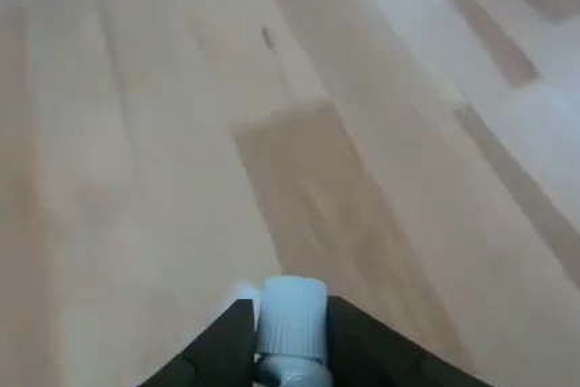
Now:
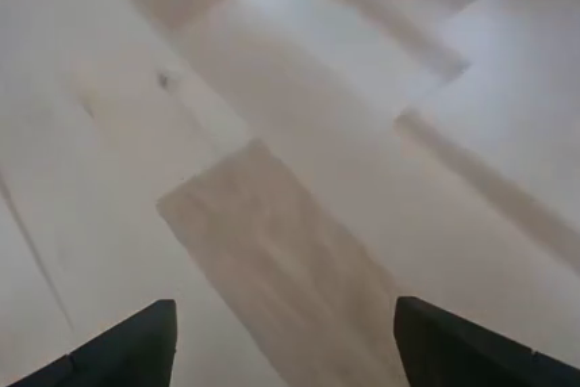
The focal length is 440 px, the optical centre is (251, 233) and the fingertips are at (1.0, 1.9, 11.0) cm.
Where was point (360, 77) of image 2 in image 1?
[437, 68]
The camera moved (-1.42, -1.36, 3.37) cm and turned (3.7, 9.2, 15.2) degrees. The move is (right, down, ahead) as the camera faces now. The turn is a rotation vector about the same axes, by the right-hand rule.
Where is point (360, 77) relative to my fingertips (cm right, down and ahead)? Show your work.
Match in image 1: (437, 68)
Lens distortion: small
Without the rotation = (437, 68) rotated by (-3.7, -9.2, -15.2) degrees = (314, 75)
Disparity in x = 314 - 360 = -46 px
Pixels from centre = 314 - 251 = 63 px
Depth = (focal length * move right - pixels from centre * move ahead) / disparity = (440 * (-1.42) - 63 * 3.37) / (-46) = (-624.8 - 212.31) / (-46) = -837.11 / (-46) = 18.2 cm
Right of the camera = (x - centre x) * depth / focal length = (360 - 251) * 18.2 / 440 = 4.5 cm
Down from the camera = (y - centre y) * depth / focal length = (77 - 233) * 18.2 / 440 = -6.5 cm
Offset = (right, down, depth) - fingertips = (4.5, -6.5, 18.2) - (1.0, 1.9, 11.0) = (3.5, -8.4, 7.2) cm
Between the fingers? no
